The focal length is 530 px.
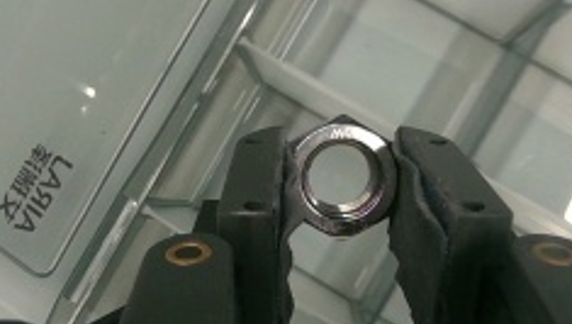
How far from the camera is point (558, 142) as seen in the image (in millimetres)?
162

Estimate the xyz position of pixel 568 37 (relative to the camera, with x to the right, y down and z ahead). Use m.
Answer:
(0.076, -0.033, 0.141)

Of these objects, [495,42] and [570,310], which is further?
[495,42]

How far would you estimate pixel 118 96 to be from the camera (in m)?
0.173

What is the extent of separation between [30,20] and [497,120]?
0.155 metres

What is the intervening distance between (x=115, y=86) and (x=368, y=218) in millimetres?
110

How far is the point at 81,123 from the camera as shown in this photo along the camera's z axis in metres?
0.172

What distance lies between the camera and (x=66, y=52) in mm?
176

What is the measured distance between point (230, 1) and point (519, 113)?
9.9 centimetres

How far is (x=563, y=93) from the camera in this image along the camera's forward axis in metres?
0.163

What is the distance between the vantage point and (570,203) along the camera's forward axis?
0.160 metres

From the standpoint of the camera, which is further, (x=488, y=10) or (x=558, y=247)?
(x=488, y=10)

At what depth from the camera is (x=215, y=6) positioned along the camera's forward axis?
17.4 cm

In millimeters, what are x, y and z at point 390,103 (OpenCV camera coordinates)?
(33, -18, 167)

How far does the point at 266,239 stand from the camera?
79mm

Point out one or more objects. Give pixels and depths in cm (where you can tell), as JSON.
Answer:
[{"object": "steel nut", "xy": [344, 181]}, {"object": "divider", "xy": [534, 23], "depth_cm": 14.5}]

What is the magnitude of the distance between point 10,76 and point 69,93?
21 millimetres
